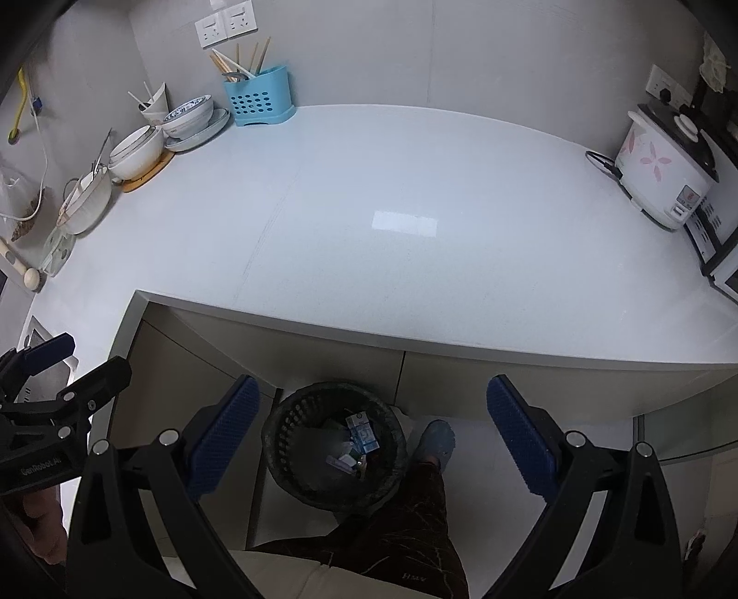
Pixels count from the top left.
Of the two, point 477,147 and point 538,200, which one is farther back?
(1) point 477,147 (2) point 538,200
(1)

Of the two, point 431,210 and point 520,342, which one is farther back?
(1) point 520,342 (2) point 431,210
(2)

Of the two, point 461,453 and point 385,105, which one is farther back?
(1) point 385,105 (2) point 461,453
(2)

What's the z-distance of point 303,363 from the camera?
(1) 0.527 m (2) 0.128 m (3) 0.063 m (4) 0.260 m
(1)

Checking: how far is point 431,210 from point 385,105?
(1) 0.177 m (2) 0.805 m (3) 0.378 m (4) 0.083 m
(3)

